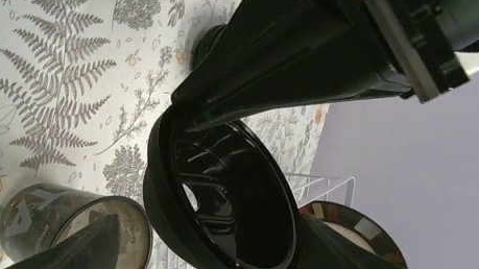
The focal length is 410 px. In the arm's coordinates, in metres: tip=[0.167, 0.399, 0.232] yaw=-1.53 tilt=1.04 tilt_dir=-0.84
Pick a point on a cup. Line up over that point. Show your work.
Cup: at (44, 214)
Spot straight below the gripper: (199, 217)
Offset right in the image ≈ 0.021 m (measured in the arm's xy plane; from this camera angle, the point appears left of the landing spot)
Offset up in the image ≈ -0.045 m
Image right, in the arm's axes = (cos(yaw), sin(yaw)) = (cos(-1.53), sin(-1.53)) = (0.041, -0.999)
Image up, in the arm's axes = (-sin(yaw), cos(yaw)) = (0.999, 0.041)
Move = offset right × image right + offset up × image up = 0.021 × (0.041, -0.999) + (-0.045) × (0.999, 0.041) = (-0.044, -0.023) m
Target = tip + move = (0.167, 0.399) + (-0.044, -0.023) = (0.123, 0.376) m
Length of the move = √((-0.044)² + (-0.023)²) = 0.050 m
Lined up already (within 0.02 m)? 0.050 ≥ 0.02, so no
